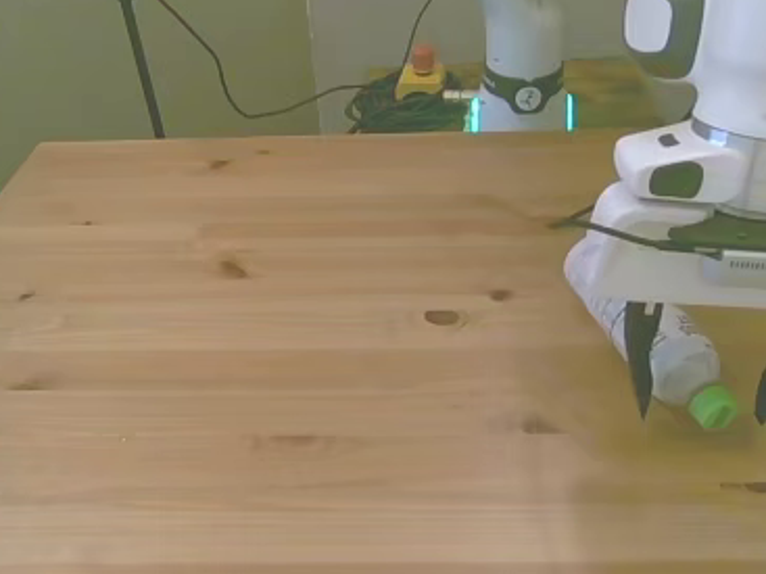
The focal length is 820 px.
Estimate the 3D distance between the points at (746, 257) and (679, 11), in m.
0.164
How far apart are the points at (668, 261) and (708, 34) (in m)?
0.147
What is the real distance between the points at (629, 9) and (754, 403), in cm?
30.0
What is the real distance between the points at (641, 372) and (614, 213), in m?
0.129
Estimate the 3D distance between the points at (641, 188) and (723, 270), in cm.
8.7
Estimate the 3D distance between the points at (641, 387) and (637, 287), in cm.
8.4
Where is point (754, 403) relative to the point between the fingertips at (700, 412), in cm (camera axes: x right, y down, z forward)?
4.0, -0.5, 0.2
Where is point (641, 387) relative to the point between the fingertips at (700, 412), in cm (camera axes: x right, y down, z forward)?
-4.7, -2.2, -1.7
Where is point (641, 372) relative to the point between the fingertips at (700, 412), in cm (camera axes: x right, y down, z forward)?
-4.9, -3.3, -2.1
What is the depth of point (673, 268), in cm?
53.5
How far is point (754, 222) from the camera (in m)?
0.506
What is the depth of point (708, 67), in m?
0.501
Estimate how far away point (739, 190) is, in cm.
49.0
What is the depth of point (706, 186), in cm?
49.6
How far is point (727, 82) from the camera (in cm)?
48.6
